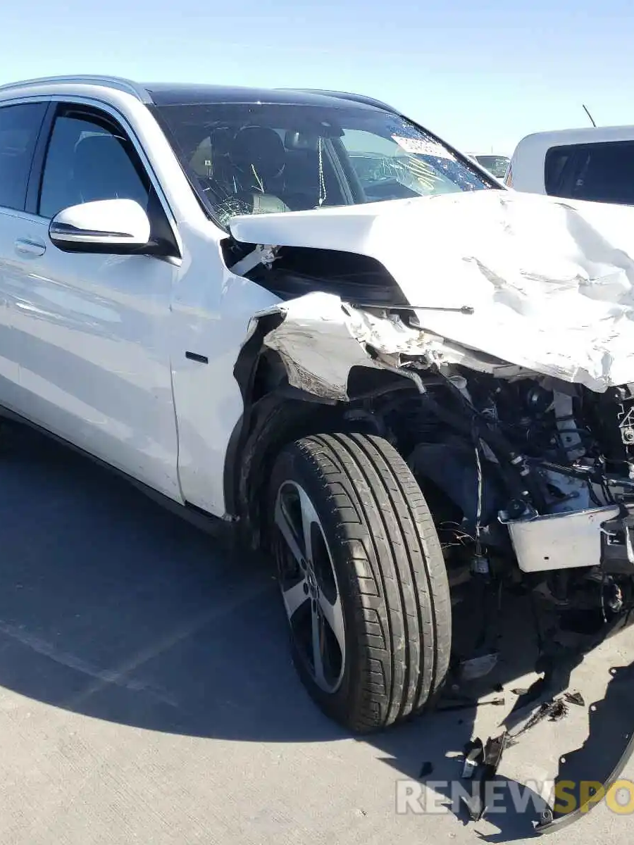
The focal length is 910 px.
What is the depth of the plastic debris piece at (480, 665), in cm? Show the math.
Edges: (457, 672), (498, 661)
Physical span ~ 12.9 cm
Apparent span = sqrt((498 - 457)**2 + (672 - 661)**2) = 42 px
Distance = focal length * physical span / apparent span = 910 * 12.9 / 42 = 279.5 cm
